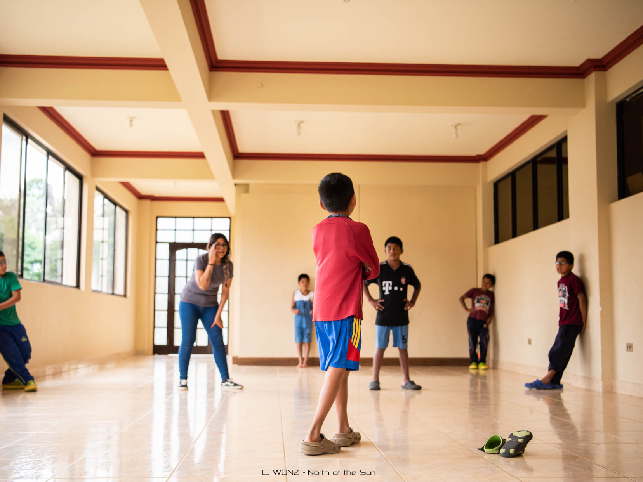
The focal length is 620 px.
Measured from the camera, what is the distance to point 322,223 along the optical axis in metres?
2.70

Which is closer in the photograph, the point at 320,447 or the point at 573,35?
the point at 320,447

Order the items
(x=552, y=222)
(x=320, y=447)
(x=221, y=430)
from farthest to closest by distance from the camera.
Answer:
(x=552, y=222) → (x=221, y=430) → (x=320, y=447)

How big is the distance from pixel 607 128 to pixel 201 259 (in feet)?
12.6

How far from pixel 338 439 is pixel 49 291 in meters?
5.39

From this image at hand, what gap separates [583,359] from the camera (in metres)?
5.82

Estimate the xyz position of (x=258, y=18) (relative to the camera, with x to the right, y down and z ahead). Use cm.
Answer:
(-49, -173, 478)

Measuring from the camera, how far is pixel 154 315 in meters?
11.8

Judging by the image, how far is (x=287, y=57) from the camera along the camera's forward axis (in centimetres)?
558

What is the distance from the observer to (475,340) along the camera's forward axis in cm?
836

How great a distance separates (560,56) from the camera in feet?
18.3

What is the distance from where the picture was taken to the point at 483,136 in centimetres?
784

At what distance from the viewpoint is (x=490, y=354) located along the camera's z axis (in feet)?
28.0

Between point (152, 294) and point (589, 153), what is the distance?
856 centimetres

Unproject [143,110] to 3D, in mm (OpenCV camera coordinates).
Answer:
(-1985, -1464, 6881)

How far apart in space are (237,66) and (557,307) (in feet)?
13.4

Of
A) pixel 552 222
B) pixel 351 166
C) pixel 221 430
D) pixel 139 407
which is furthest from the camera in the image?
pixel 351 166

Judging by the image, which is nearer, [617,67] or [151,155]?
[617,67]

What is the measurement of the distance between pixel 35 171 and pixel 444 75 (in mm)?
4645

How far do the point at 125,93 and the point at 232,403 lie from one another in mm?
2985

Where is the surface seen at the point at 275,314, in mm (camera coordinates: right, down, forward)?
(-657, 1053, 8871)

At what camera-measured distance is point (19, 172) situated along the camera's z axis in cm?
657

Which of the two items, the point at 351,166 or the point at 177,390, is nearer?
the point at 177,390
